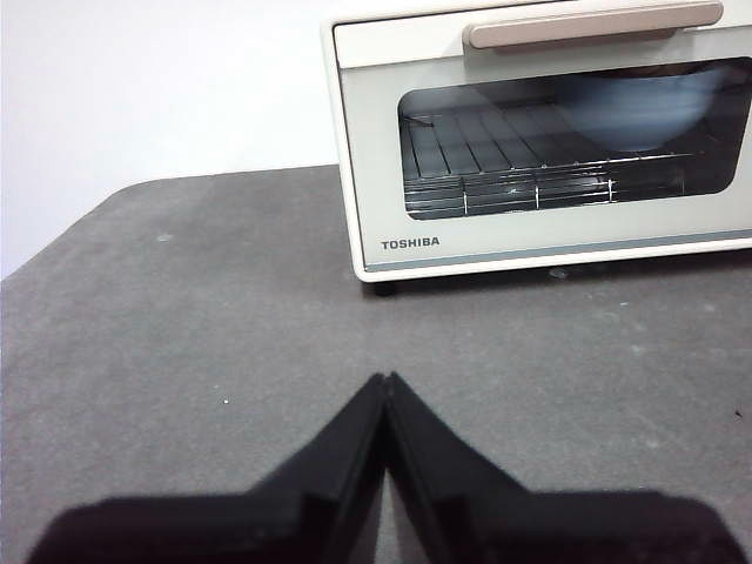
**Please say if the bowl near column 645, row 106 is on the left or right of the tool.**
right

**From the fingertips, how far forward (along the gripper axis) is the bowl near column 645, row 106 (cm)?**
24.9cm

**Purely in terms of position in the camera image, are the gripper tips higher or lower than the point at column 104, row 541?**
higher

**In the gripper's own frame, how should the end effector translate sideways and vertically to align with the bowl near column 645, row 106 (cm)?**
16.2cm to the right, 5.7cm up

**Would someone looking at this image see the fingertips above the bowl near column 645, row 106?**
no

